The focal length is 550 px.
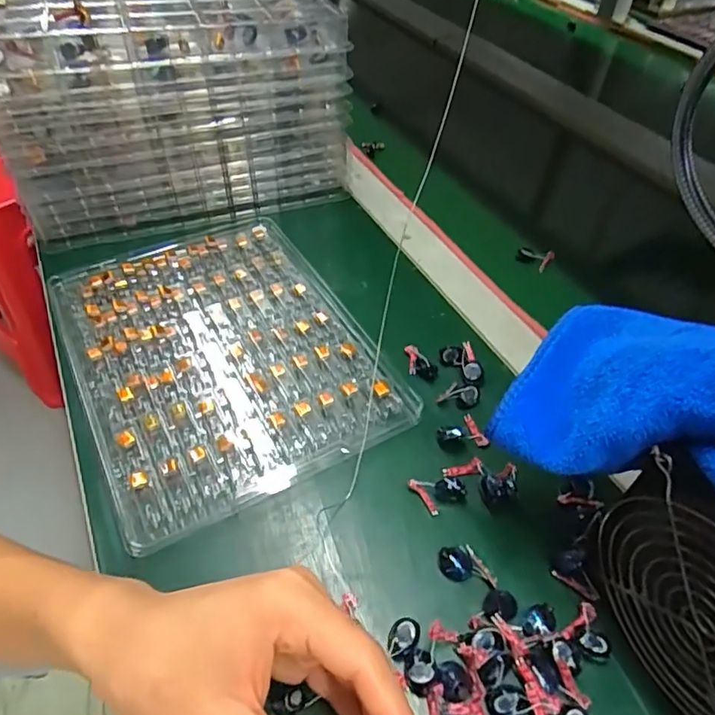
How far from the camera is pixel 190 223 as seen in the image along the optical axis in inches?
20.75

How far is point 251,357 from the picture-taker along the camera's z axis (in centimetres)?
39.8

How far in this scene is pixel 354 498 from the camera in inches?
13.20

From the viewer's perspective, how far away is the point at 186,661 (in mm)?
209

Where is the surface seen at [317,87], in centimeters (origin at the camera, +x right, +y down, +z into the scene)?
(-3.5, -24.0, 48.5)

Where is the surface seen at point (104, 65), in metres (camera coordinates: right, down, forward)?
(-0.198, -0.228, 0.426)

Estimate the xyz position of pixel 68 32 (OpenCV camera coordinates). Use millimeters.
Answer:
(-217, -244, 411)

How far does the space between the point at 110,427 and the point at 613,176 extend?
42.28 inches

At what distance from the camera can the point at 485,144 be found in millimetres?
1319

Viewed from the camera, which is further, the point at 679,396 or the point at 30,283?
the point at 30,283

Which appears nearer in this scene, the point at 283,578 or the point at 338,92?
the point at 283,578

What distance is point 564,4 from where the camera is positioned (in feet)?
3.857

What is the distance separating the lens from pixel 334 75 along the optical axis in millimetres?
483

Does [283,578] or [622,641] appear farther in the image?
[622,641]

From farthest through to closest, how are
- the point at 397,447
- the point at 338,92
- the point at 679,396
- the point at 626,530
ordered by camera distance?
the point at 338,92
the point at 397,447
the point at 626,530
the point at 679,396

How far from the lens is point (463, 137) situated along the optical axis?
130.6cm

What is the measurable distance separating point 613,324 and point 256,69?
359 millimetres

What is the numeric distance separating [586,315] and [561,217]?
1.120 m

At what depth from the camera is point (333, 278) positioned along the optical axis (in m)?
0.477

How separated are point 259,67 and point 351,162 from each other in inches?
5.13

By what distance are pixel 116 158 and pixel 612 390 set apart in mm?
432

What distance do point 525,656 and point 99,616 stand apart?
199 mm

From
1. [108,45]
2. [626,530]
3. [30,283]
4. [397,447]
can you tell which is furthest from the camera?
[30,283]
